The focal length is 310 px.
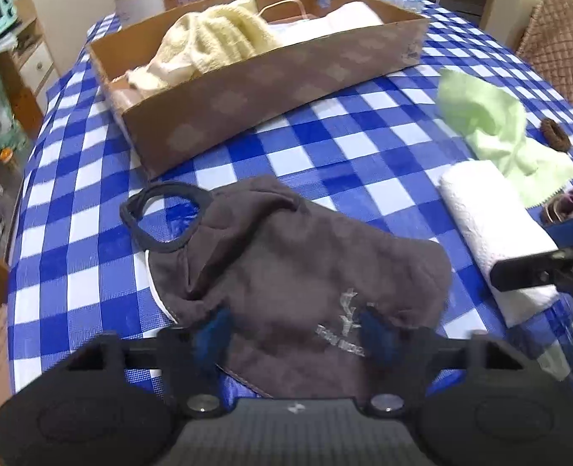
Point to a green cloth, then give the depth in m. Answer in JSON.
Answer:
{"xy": [493, 126], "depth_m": 0.216}

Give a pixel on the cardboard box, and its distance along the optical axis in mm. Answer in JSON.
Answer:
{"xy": [262, 92], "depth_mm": 226}

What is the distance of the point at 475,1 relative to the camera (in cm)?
228.7

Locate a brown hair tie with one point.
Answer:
[555, 135]

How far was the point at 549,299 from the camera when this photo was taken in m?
0.14

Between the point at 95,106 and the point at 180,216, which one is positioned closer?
the point at 180,216

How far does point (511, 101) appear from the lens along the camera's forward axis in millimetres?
196

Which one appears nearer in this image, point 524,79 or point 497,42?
point 524,79

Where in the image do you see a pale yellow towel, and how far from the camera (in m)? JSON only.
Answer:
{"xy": [216, 42], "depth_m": 0.220}

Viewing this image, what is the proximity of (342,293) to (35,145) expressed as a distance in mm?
375

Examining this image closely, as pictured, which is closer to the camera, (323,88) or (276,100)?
(276,100)

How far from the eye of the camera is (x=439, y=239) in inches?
7.60

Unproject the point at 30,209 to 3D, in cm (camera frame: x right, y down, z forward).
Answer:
(-23.2, -2.1, 21.2)

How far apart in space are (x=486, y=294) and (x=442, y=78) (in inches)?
7.70

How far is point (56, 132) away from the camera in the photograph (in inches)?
10.48

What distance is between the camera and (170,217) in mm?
204

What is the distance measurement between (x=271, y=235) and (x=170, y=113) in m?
0.11

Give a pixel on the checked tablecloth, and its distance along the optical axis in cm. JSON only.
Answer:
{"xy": [346, 147], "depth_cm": 23.9}

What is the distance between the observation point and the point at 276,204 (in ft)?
0.59

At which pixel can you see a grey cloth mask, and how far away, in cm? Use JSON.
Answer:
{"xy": [288, 256], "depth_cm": 17.3}

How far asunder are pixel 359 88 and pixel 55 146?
1.059 ft

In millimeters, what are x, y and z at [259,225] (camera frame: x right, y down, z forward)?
(-16, -4, 180)

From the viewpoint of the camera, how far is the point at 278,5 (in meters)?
0.37
